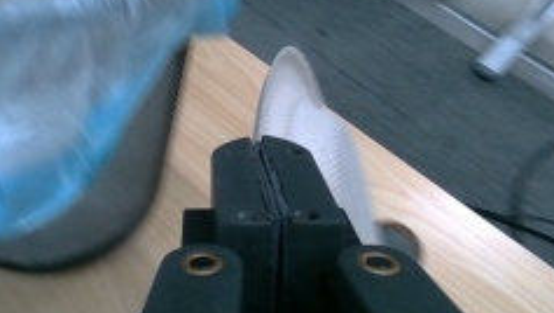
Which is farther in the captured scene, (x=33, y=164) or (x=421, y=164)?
(x=421, y=164)

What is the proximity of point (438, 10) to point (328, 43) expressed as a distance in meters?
0.426

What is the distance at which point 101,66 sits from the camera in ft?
0.581

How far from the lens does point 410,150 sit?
132.8 centimetres

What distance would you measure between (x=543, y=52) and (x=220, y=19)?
5.535 ft

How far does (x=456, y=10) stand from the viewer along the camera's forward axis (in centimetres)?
169.5

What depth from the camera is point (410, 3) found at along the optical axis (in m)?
1.667

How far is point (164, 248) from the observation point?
0.406 meters

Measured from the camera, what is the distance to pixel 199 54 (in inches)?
21.03

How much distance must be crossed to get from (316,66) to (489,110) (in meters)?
0.484

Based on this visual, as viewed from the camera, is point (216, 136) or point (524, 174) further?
point (524, 174)

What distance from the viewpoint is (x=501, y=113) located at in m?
1.470

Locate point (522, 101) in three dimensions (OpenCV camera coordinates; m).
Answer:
(0.678, -0.155, 1.515)

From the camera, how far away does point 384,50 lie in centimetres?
151.7

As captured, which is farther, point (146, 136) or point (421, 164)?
point (421, 164)

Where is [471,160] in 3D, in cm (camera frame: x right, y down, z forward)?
(48.3, 0.8, 135.4)

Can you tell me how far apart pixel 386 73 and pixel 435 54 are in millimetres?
192

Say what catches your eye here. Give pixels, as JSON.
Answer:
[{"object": "paper plate", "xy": [314, 136]}]
